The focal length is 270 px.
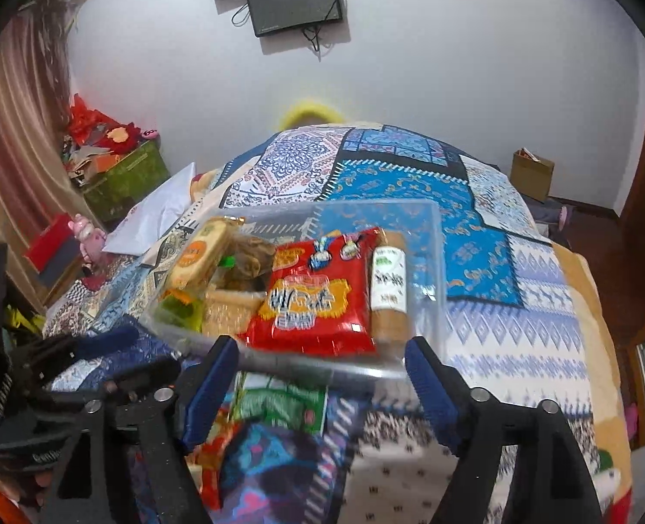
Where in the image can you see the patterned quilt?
[522, 333]

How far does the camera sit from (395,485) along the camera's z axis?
0.408 feet

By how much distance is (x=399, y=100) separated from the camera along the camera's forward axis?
3.418ft

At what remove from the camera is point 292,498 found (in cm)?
12.8

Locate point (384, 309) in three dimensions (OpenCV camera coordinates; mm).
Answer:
(40, 30, 168)

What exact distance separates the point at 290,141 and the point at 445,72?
957mm

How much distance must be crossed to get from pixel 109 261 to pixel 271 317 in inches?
34.75

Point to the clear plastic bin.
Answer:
(432, 229)

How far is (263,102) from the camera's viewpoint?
114.6 cm

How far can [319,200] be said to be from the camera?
0.359 metres

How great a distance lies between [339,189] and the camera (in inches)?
15.39

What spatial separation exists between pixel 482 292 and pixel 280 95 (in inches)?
50.14

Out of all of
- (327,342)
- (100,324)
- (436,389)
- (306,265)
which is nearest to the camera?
(436,389)

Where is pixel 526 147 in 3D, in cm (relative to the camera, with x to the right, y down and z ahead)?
(106.6, -61.7, 100.3)

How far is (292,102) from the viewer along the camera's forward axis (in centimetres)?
113.4

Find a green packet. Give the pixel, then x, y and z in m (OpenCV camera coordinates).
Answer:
(280, 404), at (-0.032, 0.109, 0.182)

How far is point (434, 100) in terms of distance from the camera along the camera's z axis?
0.998 metres

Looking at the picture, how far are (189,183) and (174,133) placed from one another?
85.8cm

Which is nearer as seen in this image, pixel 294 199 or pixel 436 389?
pixel 436 389

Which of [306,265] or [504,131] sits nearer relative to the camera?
[306,265]
